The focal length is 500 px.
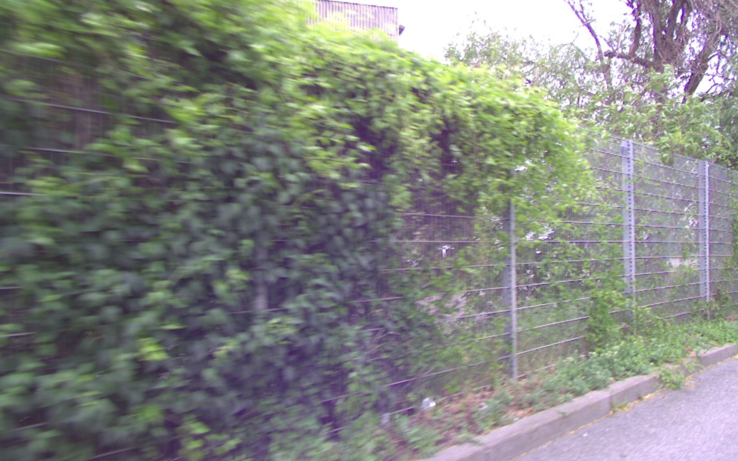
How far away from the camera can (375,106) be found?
3280 millimetres

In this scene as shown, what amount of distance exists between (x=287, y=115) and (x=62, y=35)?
1207 mm

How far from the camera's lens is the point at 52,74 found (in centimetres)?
235

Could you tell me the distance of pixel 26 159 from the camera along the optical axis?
237cm

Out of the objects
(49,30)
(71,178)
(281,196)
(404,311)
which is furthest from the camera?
(404,311)

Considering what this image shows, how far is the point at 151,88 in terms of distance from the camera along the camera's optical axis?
2.71 m

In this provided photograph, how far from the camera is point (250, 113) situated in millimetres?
2733

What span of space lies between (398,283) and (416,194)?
0.70m

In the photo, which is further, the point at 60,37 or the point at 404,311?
the point at 404,311

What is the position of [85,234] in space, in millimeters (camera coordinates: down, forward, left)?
(18, 2338, 1322)

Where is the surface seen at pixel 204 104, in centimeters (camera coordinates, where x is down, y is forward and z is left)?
(-61, 253, 83)

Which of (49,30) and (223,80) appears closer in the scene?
(49,30)

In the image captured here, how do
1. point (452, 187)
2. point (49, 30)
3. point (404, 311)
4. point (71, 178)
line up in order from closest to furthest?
point (49, 30) → point (71, 178) → point (452, 187) → point (404, 311)

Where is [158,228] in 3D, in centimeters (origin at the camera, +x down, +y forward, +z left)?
(-1, 257, 108)

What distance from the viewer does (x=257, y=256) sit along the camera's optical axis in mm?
2902

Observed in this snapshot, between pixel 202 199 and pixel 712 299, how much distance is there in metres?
7.81

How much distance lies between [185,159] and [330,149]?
1006 mm

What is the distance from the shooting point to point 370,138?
11.6ft

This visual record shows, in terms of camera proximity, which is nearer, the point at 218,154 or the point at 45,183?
the point at 45,183

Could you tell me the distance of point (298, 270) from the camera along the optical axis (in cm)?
303

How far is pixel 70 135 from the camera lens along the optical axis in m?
2.43

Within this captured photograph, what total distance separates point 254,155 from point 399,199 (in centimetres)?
146

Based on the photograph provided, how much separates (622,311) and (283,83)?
17.4 ft
